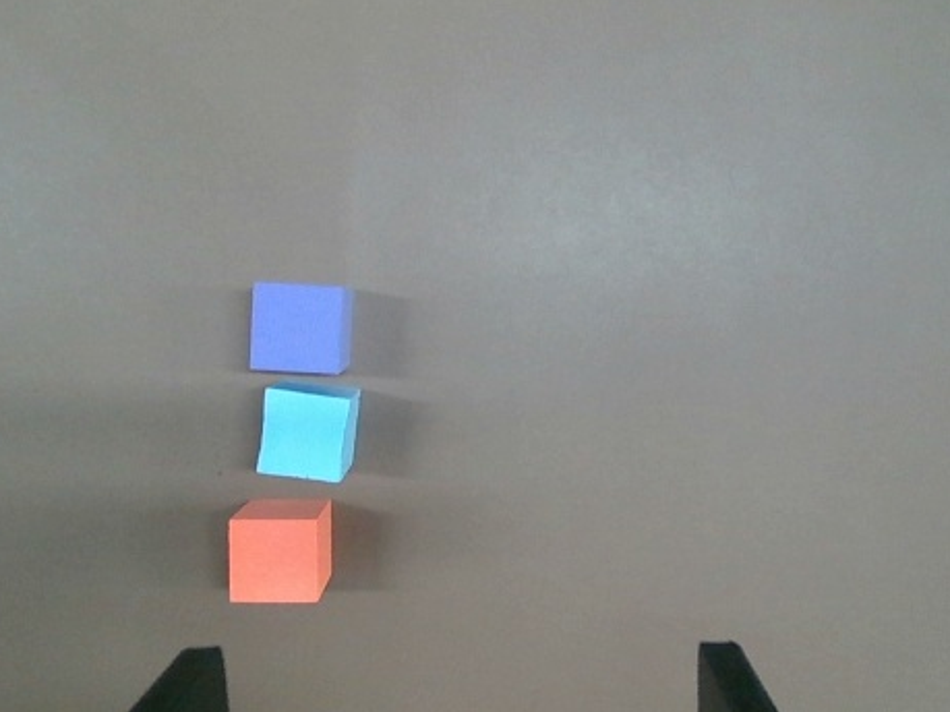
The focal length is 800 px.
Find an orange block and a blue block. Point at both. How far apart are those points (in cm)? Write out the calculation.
Orange block: pixel (278, 535), depth: about 56.3 cm
Blue block: pixel (311, 421), depth: about 55.7 cm
Offset in the image plane: about 8.4 cm
Depth offset = 56.3 - 55.7 = 0.6 cm
Total distance = sqrt(offset in the image plane^2 + depth offset^2) = sqrt(8.4^2 + 0.6^2) = 8.4 cm
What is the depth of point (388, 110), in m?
0.589
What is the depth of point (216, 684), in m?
0.146
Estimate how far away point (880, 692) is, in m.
0.665
